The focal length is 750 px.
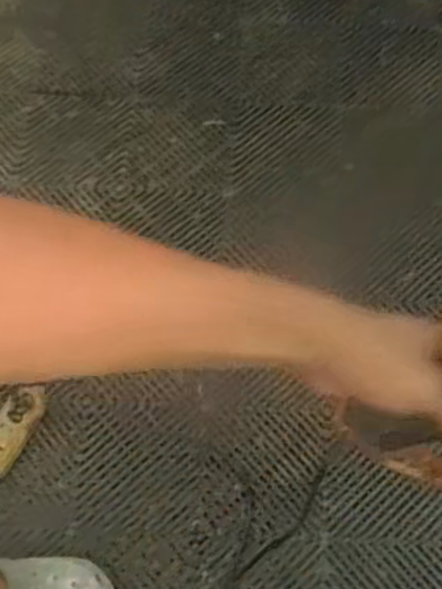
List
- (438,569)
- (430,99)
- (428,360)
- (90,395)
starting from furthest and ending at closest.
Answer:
(430,99)
(90,395)
(438,569)
(428,360)

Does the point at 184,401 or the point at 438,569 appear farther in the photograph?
the point at 184,401

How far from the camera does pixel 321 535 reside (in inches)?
48.31

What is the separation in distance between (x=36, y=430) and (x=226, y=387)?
1.026ft

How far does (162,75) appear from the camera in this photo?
4.941ft

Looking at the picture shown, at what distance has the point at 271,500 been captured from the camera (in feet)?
4.125

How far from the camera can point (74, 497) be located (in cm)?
127.1

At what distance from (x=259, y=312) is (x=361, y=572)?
90.4cm

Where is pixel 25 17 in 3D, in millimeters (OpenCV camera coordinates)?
(-387, -556, 1552)

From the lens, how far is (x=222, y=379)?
1.265m

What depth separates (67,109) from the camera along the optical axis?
1.517 metres

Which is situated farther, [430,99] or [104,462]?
[430,99]

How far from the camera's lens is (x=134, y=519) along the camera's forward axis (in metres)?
1.265

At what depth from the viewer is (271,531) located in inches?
49.32

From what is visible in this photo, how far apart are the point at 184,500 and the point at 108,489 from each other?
12.5cm

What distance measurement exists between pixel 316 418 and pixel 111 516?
14.49 inches

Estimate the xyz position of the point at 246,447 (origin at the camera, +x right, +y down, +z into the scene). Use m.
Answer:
(0.045, 0.256, 1.277)

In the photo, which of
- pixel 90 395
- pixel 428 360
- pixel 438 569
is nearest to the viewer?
pixel 428 360

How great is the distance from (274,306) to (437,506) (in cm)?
87.9

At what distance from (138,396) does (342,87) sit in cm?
75.3

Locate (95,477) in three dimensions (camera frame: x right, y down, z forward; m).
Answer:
(-0.201, 0.298, 1.273)

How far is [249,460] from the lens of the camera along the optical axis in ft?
4.163
